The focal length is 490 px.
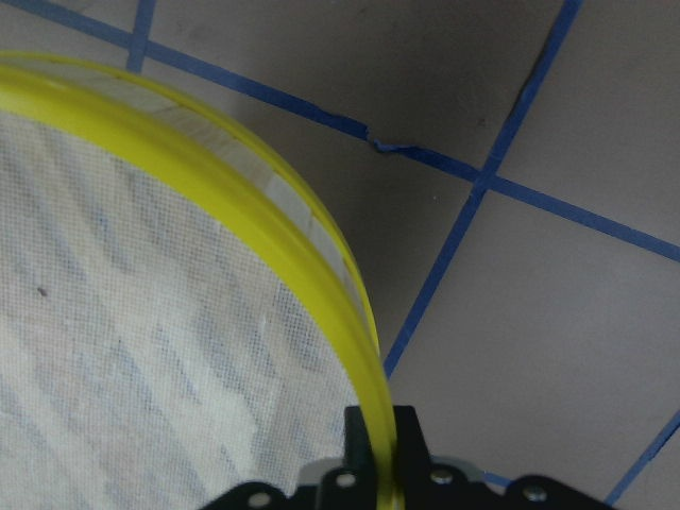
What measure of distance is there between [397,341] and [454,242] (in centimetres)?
9.0

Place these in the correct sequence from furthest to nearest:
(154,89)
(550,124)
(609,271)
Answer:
(609,271)
(550,124)
(154,89)

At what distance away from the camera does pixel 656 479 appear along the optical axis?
0.42m

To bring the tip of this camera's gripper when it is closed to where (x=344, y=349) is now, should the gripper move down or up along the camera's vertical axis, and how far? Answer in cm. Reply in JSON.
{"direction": "up", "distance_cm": 3.6}

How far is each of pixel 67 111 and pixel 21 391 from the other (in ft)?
0.35

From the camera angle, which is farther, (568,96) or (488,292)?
(488,292)

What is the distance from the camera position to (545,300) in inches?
14.17

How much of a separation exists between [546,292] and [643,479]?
212mm

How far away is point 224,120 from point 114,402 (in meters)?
0.10

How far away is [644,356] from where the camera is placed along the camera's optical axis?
0.38 m

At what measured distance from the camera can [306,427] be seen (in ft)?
0.55

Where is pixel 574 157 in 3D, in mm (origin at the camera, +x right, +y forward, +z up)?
(149, 320, 61)

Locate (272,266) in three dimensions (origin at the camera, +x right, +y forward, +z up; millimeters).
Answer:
(-17, 113, -3)

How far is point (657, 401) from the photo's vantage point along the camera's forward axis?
391 millimetres

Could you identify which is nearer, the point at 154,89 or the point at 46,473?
the point at 154,89

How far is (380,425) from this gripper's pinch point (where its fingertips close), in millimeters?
34

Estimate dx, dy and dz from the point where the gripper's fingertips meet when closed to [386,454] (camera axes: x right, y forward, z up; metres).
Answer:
(0.000, -0.028, 0.006)

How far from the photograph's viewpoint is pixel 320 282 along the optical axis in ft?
0.38

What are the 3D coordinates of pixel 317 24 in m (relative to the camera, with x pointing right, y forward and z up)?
(-0.018, 0.296, 0.137)

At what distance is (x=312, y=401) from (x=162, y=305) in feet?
0.19

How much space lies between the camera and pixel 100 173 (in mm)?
136

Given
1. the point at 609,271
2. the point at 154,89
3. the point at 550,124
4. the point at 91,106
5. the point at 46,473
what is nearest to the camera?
the point at 91,106

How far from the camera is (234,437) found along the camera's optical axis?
16.9 centimetres

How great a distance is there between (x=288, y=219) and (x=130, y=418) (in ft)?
0.33

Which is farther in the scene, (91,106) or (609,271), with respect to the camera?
(609,271)

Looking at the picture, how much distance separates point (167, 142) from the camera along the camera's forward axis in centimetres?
10.6

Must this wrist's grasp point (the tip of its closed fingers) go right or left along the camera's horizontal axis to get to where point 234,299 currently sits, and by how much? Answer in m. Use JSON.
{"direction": "left", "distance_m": 0.045}
